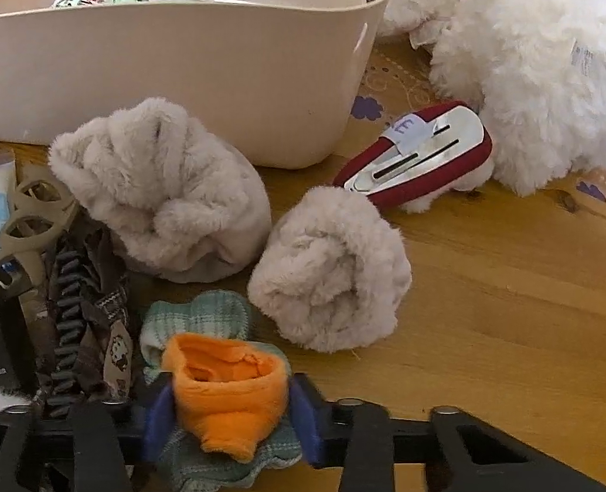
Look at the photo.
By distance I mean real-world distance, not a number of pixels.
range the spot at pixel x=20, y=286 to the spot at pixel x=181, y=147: 3.5 in
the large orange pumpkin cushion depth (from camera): not in view
